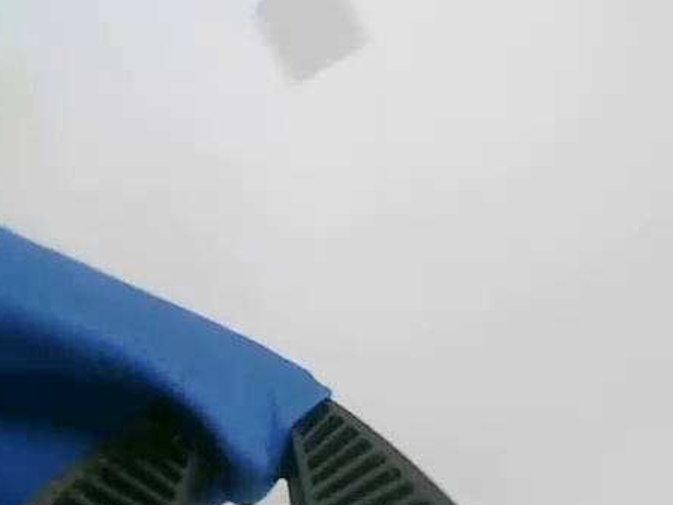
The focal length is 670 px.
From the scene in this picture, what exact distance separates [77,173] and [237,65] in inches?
5.34

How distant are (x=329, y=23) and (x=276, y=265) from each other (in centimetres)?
16.1

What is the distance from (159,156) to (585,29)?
0.920 ft

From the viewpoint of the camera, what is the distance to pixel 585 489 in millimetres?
463

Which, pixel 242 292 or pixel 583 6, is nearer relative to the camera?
pixel 583 6

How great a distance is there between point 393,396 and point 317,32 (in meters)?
0.246

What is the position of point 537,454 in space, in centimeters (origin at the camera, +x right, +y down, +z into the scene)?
(13.5, 13.6, 46.1)

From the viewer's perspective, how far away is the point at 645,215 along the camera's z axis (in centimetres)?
43.1

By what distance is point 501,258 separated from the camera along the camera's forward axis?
44.2 cm

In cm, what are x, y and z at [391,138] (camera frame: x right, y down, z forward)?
(3.6, -7.3, 43.8)

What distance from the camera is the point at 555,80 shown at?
425mm

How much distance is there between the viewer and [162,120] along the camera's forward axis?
447 millimetres

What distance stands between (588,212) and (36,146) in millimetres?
367

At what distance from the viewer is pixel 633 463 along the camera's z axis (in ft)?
1.500

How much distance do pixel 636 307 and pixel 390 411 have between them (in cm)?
17.2

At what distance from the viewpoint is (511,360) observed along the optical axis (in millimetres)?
451

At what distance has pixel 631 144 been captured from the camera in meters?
0.426

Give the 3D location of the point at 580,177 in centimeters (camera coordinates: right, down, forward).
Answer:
(15.2, -4.7, 43.1)

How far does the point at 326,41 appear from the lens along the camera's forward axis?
1.416ft

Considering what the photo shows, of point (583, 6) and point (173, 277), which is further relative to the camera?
point (173, 277)
